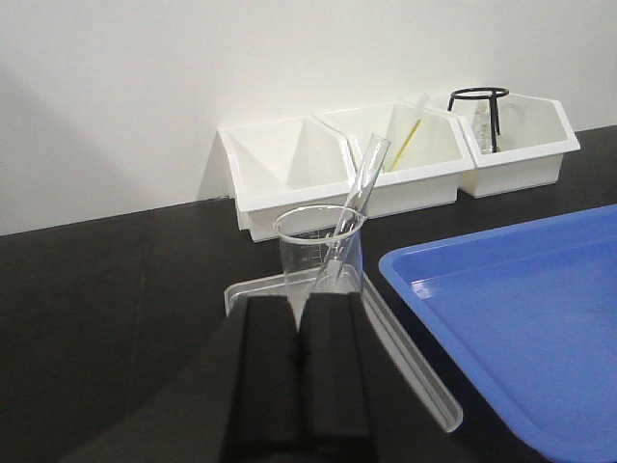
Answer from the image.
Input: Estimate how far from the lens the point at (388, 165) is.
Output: 78.4 cm
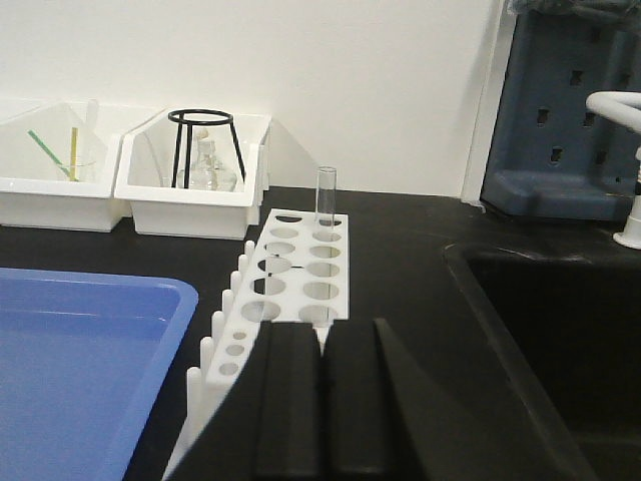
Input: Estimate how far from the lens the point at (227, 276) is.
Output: 52.0 cm
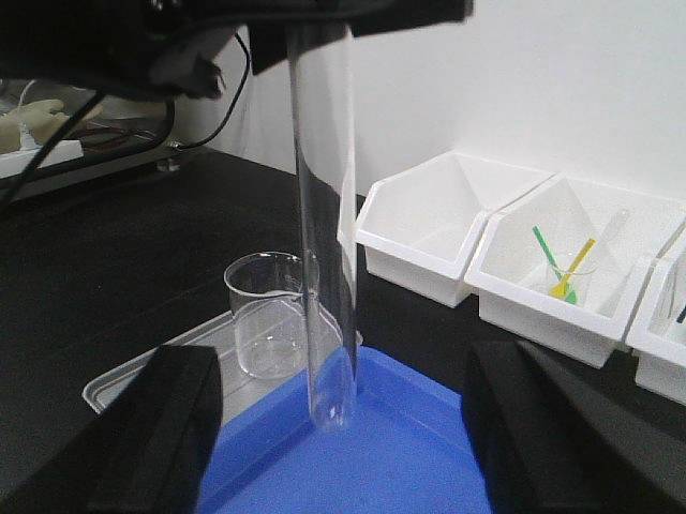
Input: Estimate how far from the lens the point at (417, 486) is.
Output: 40.5 cm
